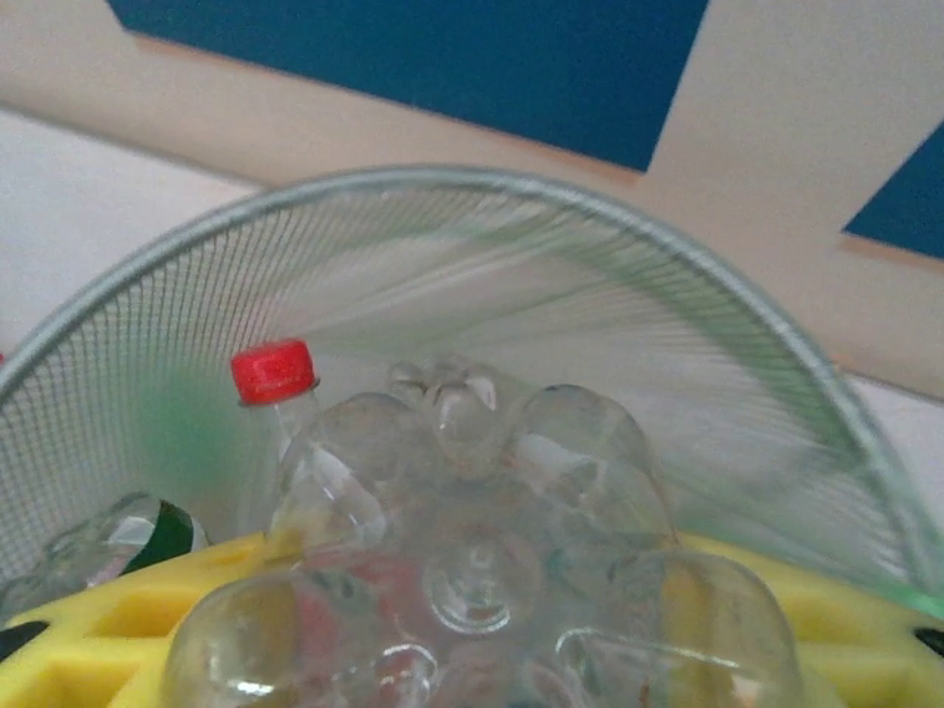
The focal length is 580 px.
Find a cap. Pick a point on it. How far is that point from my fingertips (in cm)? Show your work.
Where the fingertips would meet: at (477, 561), depth ≈ 9.4 cm
Cap: at (273, 372), depth ≈ 21.4 cm
Forward = object depth - fingertip depth = 21.4 - 9.4 = 12.0 cm
Right of the fingertips ≈ -7.4 cm
Down from the fingertips ≈ -2.7 cm
Total distance = √(forward² + right² + down²) = √(12.0² + (-7.4)² + (-2.7)²) = 14.4 cm
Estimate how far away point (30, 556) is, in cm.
17.0
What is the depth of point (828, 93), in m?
0.287
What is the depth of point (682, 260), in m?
0.175
